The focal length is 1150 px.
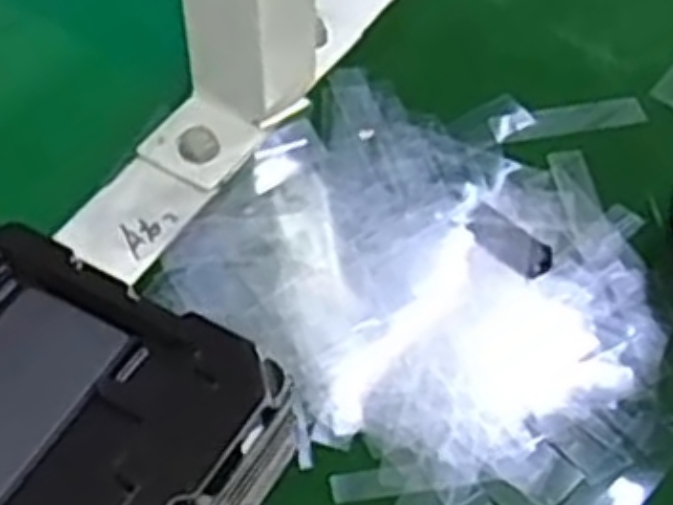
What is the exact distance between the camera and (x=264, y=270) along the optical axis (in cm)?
46.5

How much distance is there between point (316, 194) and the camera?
19.23 inches

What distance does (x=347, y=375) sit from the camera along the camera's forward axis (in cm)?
43.2

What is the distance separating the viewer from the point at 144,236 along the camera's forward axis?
0.475 meters

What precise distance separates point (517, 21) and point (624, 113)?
0.260ft

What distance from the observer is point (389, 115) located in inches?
20.54

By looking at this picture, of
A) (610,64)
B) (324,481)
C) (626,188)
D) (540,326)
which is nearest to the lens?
(324,481)

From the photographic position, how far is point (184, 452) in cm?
35.9

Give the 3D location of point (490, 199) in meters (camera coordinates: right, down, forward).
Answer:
(0.065, -0.022, 0.488)

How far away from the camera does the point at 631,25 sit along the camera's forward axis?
565mm

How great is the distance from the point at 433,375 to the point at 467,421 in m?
0.023

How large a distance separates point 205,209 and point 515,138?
5.54 inches

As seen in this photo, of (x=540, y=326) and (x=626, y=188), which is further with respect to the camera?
(x=626, y=188)

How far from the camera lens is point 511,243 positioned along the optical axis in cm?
47.5

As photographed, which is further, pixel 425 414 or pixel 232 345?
pixel 425 414

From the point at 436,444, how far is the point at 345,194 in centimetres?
12.4

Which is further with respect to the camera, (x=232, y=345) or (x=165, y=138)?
(x=165, y=138)

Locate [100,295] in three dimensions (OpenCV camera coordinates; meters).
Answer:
(-0.081, 0.015, 0.395)

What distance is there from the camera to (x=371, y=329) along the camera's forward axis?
442mm

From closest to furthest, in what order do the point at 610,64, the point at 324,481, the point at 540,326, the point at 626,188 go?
the point at 324,481 → the point at 540,326 → the point at 626,188 → the point at 610,64

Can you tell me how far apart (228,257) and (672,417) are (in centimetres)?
18.6

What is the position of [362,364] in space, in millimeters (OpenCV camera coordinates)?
(10, 43, 435)

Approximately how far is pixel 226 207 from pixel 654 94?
8.19 inches
